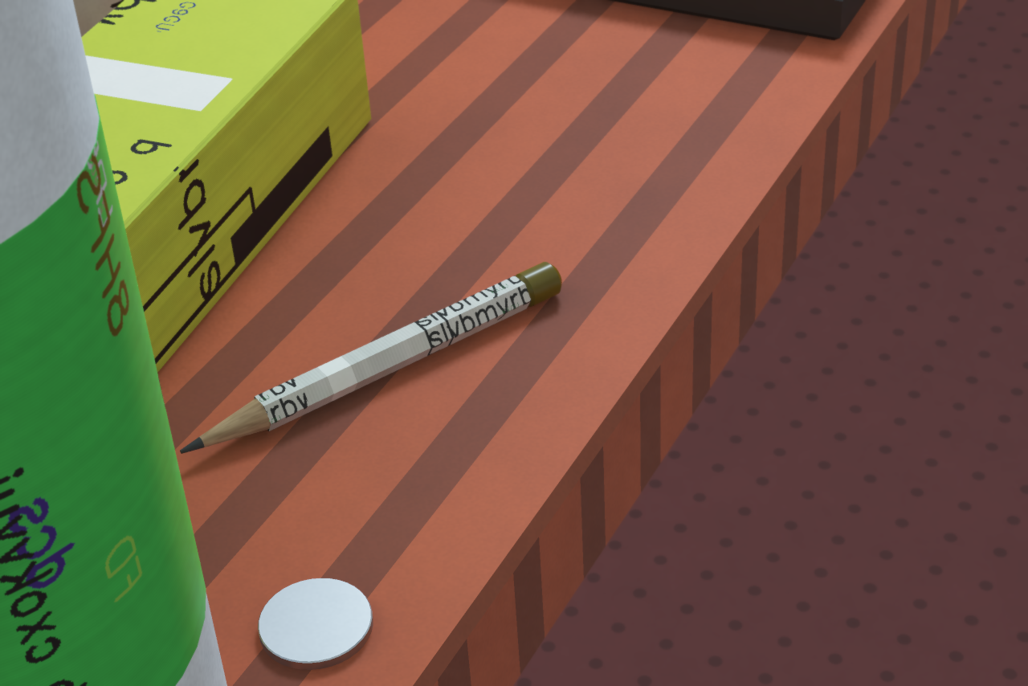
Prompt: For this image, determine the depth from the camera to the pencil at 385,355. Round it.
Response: 34 centimetres

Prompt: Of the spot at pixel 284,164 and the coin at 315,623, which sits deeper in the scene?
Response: the spot at pixel 284,164

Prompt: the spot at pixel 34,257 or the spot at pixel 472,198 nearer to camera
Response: the spot at pixel 34,257

